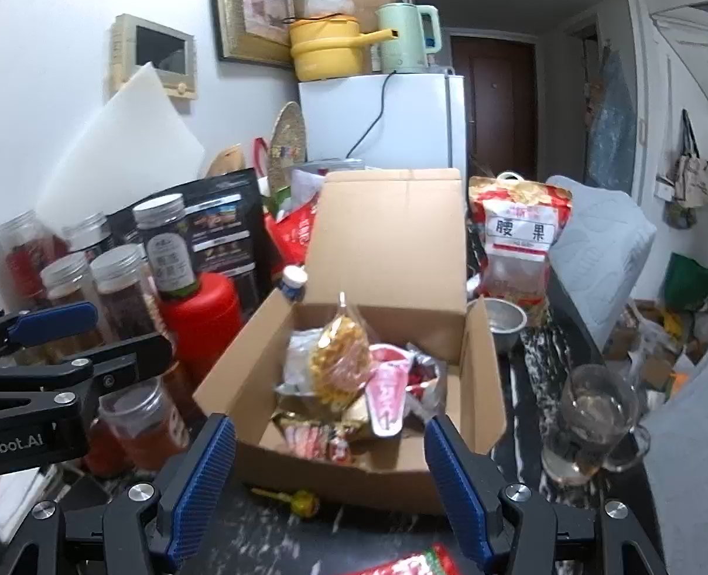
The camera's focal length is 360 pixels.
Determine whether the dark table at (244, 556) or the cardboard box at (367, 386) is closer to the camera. The dark table.
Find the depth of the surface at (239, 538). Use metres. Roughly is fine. 0.27 metres.
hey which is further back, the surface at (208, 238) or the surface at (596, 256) The surface at (596, 256).
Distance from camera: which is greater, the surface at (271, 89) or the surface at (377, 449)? The surface at (271, 89).
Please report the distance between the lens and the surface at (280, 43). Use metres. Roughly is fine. 0.90 metres.
